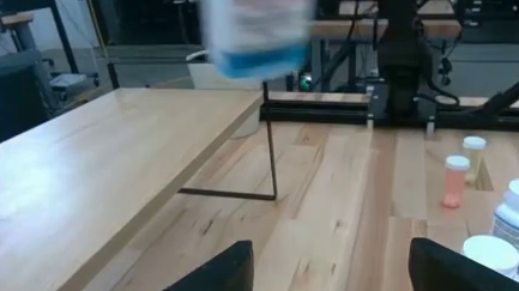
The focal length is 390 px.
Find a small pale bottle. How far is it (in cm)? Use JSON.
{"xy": [457, 162], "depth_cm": 46.0}
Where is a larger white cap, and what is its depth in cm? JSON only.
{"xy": [487, 249], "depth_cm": 28.9}
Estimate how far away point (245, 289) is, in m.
0.09
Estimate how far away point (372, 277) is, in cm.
38.9
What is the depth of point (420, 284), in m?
0.10
